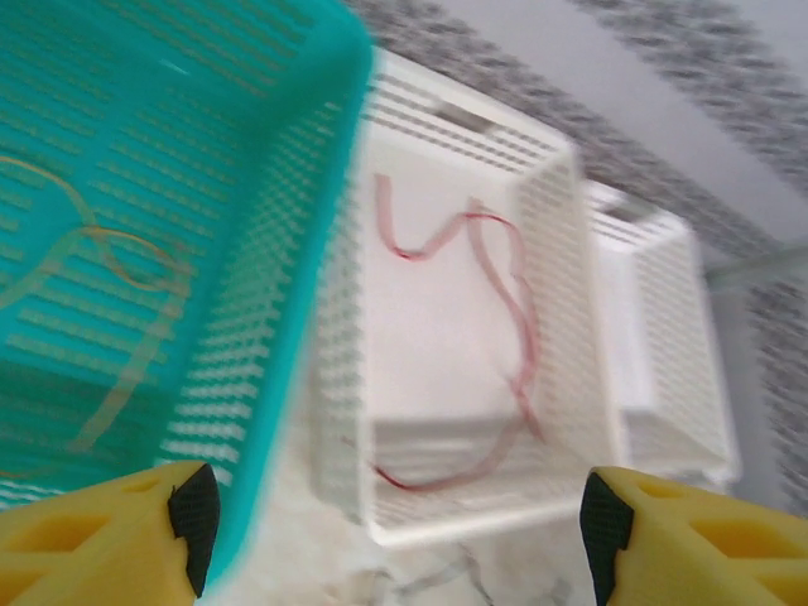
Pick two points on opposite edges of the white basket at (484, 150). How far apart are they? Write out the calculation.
Actual size: about 34.1 cm
Edge pixels: (432, 73), (474, 534)
Size in the image = sqrt((474 - 432)^2 + (534 - 73)^2) = 463 px
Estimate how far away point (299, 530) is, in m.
0.33
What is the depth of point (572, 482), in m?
0.41
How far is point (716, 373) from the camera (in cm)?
55.0
